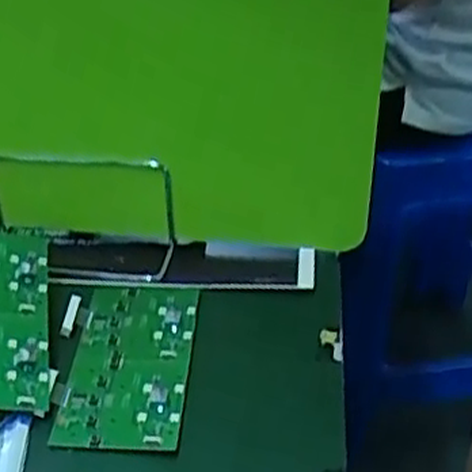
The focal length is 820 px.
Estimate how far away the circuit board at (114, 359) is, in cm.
56.0
